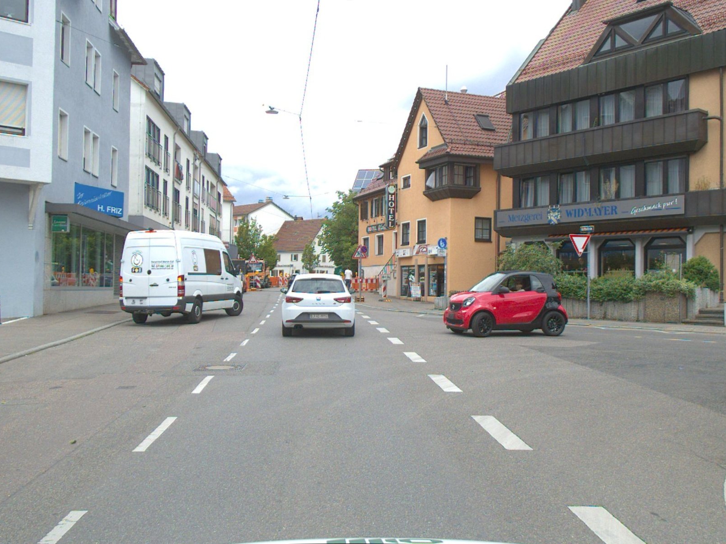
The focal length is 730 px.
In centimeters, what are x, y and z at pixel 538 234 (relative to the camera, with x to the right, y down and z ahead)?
(768, -159, 3232)

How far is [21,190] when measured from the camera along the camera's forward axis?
21686 mm

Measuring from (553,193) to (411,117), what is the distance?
13991 millimetres

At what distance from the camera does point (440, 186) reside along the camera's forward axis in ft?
133

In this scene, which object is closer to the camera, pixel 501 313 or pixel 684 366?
pixel 684 366

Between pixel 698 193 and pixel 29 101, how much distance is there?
22534 millimetres

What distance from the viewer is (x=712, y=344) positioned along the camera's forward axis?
15.5 m

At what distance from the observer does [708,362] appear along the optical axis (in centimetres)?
1254

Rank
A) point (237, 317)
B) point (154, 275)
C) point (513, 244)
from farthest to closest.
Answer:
point (513, 244) → point (237, 317) → point (154, 275)

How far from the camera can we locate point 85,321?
21.4 m

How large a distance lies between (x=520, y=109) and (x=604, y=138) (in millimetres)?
5112

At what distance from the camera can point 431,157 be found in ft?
133

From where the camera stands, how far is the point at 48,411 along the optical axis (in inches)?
327

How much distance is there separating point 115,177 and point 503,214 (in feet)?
56.1

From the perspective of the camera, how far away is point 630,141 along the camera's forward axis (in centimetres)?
2873

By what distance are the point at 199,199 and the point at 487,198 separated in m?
29.2

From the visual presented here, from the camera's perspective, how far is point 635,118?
96.9 feet

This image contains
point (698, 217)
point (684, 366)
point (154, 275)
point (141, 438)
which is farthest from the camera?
point (698, 217)

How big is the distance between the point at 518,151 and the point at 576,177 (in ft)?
9.61

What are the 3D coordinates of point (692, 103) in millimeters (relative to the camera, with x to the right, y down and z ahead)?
(12280, -6005, 27572)

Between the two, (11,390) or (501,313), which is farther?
(501,313)

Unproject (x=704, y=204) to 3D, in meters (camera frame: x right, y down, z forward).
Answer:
(12.22, -2.32, 26.49)

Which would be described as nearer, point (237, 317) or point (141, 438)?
point (141, 438)
